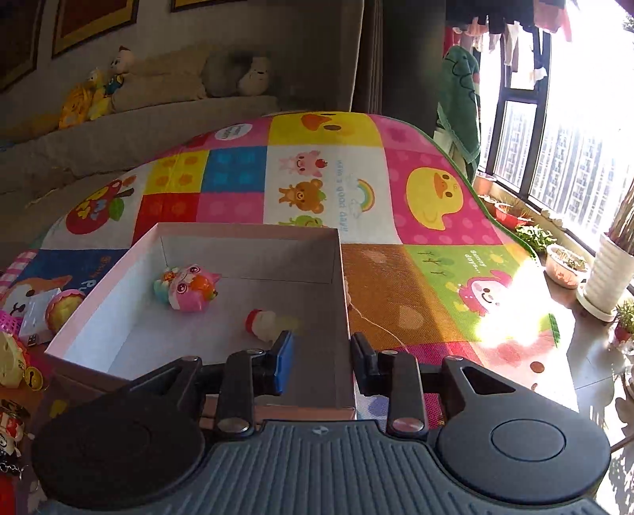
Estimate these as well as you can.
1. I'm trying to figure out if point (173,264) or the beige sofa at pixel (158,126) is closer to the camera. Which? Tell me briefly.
Point (173,264), by the look of it.
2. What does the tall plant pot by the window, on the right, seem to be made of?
White glazed ceramic
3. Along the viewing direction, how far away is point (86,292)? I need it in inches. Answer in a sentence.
That's 10.8 inches.
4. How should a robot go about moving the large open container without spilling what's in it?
Keep it level and move it slowly
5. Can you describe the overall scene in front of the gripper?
A black gripper faces an open box with small toys inside, resting on a colourful play mat printed with cartoon animals and fruit. More toys lie to the left, and a sofa with plush toys along its back stands behind. On the right, potted plants sit by a bright window with laundry hanging above and tall buildings outside.
